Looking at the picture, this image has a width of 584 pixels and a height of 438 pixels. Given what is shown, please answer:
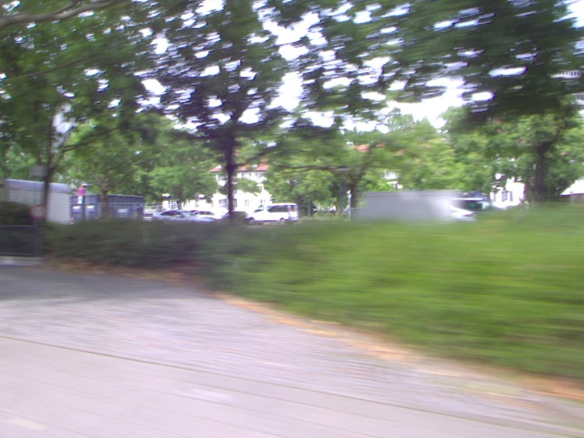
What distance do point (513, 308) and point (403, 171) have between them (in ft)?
83.7

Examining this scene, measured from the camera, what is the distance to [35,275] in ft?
41.8

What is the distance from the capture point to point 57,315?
24.6 feet

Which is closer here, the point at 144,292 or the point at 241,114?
the point at 144,292

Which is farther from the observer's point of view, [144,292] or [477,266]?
[144,292]

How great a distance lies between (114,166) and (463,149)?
3686 centimetres

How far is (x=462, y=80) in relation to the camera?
37.7 ft

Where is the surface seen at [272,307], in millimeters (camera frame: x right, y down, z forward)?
(-299, 1225, 7971)

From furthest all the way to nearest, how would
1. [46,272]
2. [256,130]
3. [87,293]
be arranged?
[256,130] > [46,272] > [87,293]

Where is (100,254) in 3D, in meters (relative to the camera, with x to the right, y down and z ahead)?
(-4.73, 0.86, 13.20)

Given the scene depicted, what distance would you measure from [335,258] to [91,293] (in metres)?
4.53

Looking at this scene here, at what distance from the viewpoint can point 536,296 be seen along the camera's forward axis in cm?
485

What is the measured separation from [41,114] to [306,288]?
18559mm

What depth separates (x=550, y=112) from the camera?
40.9ft

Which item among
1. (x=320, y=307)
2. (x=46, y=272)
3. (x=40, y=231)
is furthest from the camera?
(x=40, y=231)

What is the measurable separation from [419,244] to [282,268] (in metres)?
2.02

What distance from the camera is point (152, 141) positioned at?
24105mm

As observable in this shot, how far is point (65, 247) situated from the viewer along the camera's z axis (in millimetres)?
14099

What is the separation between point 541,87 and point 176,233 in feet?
27.6

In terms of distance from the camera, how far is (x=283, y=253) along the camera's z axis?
8.60 metres

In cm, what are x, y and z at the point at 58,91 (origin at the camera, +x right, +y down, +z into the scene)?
(-771, -405, 1740)

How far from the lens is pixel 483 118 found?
12719 millimetres

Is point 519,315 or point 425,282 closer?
point 519,315
